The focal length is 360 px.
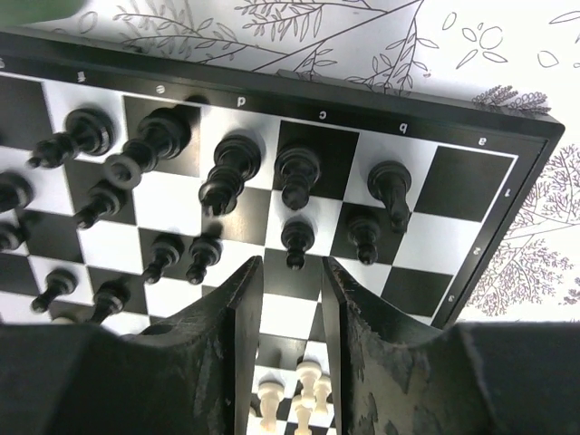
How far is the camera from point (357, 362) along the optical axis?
73mm

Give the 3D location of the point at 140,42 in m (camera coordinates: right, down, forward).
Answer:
(-0.062, -0.073, 0.142)

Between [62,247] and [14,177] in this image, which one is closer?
[14,177]

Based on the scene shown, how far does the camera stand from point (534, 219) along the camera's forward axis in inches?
6.82

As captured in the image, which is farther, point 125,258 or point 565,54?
point 125,258

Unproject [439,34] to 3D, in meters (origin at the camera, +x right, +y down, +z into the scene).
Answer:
(0.055, -0.071, 0.134)

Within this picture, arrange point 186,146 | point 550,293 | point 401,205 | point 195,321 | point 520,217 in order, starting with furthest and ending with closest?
point 550,293, point 520,217, point 186,146, point 401,205, point 195,321

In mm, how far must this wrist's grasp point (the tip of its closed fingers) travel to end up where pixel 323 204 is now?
32

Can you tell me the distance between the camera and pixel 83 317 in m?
0.21

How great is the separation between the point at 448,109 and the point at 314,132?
0.05m

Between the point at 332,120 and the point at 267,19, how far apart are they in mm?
46

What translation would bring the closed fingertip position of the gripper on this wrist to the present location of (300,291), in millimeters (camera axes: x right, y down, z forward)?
(5, 18, 38)

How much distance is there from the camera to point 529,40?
5.21 inches

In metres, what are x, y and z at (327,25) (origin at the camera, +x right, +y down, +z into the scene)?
(0.013, -0.075, 0.135)

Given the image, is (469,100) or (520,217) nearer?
(469,100)

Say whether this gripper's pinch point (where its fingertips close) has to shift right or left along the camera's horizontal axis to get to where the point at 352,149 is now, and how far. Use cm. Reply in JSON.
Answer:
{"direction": "right", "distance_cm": 2.6}

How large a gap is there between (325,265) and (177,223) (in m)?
0.07

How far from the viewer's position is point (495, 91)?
14.3 centimetres

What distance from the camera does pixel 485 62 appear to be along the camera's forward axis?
0.14 meters

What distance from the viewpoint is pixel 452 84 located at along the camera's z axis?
14.3 centimetres

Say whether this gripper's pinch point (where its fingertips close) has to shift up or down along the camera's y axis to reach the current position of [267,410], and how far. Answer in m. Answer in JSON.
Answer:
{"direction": "down", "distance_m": 0.101}

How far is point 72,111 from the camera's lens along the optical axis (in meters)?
0.14

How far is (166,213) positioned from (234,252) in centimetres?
3.7

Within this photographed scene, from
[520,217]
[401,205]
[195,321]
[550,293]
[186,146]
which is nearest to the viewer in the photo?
[195,321]

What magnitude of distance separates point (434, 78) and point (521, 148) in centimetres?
4.4

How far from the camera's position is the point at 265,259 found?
0.583 ft

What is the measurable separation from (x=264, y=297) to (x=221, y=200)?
0.304 ft
